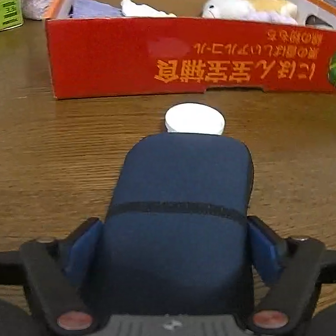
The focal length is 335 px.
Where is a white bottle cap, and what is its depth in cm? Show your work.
Pixel: (194, 119)
Endpoints: (165, 116), (224, 120)
Size in pixels = sqrt((224 - 165)^2 + (120 - 116)^2) = 59 px
True size: about 4.2 cm
Distance from the camera = focal length * true size / size in pixels = 335 * 4.2 / 59 = 23.8 cm
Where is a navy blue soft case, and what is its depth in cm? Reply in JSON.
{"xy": [180, 201], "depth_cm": 13.4}
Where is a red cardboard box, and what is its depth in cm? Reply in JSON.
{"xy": [211, 62], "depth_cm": 27.3}
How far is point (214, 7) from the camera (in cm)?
41.7
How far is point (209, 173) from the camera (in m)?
0.146
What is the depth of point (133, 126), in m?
0.248
